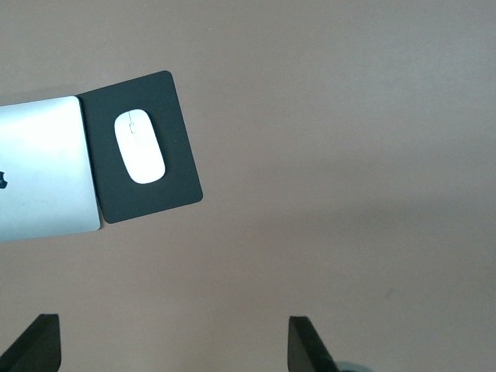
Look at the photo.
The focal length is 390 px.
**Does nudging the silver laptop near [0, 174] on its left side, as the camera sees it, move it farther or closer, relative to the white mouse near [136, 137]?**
closer

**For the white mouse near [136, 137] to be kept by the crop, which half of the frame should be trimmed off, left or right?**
right

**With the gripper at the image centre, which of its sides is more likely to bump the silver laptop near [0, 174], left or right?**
left

